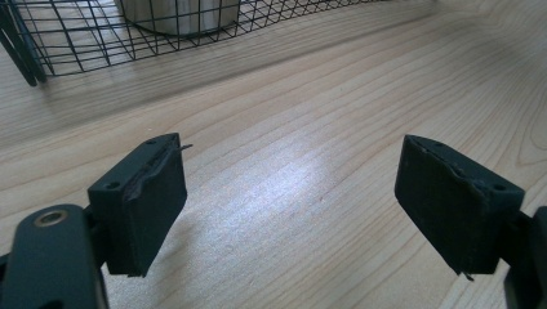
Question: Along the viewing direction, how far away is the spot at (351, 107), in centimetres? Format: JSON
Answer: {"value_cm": 17.8}

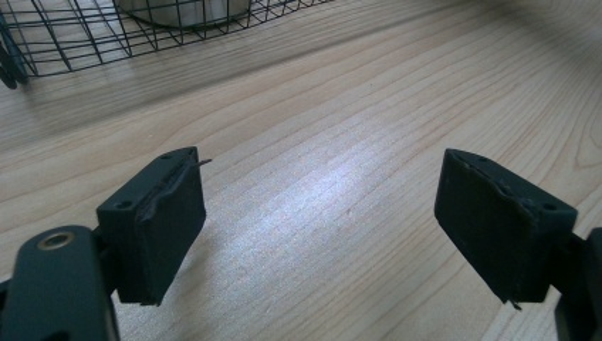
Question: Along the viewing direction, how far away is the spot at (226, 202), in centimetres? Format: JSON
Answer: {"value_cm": 12.4}

